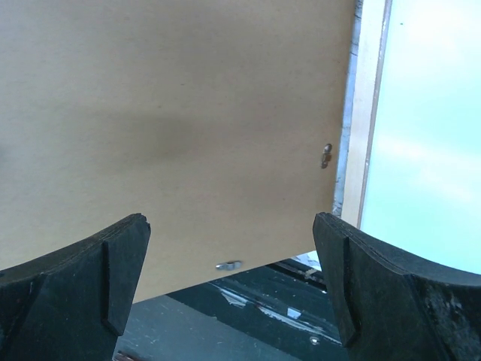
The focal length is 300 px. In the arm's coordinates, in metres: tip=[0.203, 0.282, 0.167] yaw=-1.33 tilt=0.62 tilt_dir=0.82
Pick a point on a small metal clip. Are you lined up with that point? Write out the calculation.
Small metal clip: pixel (228, 266)
Spot straight below the gripper: (284, 160)
Offset right in the picture ~ -0.036 m
Offset up in the picture ~ -0.089 m
Picture right, in the arm's axes = (cos(yaw), sin(yaw)) = (cos(-1.33), sin(-1.33)) = (0.238, -0.971)
Picture up, in the arm's axes = (-sin(yaw), cos(yaw)) = (0.971, 0.238)
Move = offset right * picture right + offset up * picture up = -0.036 * (0.238, -0.971) + (-0.089) * (0.971, 0.238) = (-0.095, 0.014) m
Target = tip + move = (0.203, 0.282) + (-0.095, 0.014) = (0.108, 0.296) m
Length of the move = sqrt((-0.095)**2 + 0.014**2) = 0.096 m
Lined up (within 0.02 m)? 0.096 >= 0.02, so no
